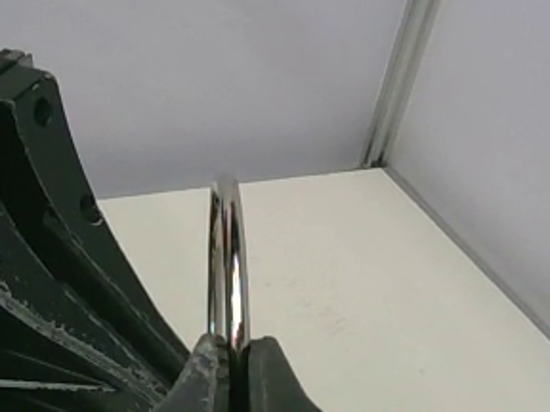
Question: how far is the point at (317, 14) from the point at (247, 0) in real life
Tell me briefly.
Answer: About 10.2 cm apart.

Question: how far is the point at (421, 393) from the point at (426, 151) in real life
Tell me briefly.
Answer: About 40.4 cm apart.

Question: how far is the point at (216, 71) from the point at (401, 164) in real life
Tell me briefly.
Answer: About 31.5 cm apart.

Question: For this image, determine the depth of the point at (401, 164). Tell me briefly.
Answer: The point at (401, 164) sits about 108.0 cm away.

